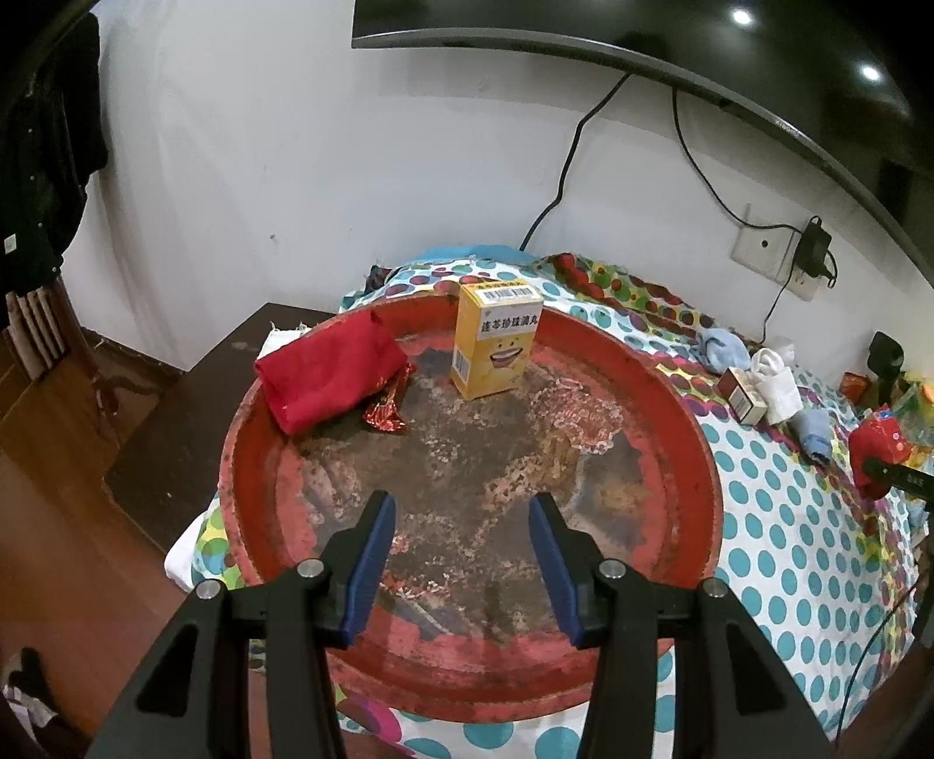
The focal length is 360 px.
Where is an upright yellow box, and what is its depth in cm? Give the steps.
Position in the image: (497, 345)
Endpoints: (454, 336), (534, 343)
Apparent span = √((534 - 454)² + (343 - 336)²) = 80 px
True span ≈ 5.8 cm
Depth = focal length × true span / apparent span = 360 × 5.8 / 80 = 26.1 cm
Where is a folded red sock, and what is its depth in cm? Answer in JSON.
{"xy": [328, 371], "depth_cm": 22.7}
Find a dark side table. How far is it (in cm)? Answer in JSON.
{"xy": [192, 421], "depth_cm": 40.4}
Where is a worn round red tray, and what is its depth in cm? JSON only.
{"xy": [694, 455], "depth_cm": 21.5}
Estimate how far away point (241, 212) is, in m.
0.51
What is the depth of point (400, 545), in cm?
18.7
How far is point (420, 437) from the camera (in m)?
0.24
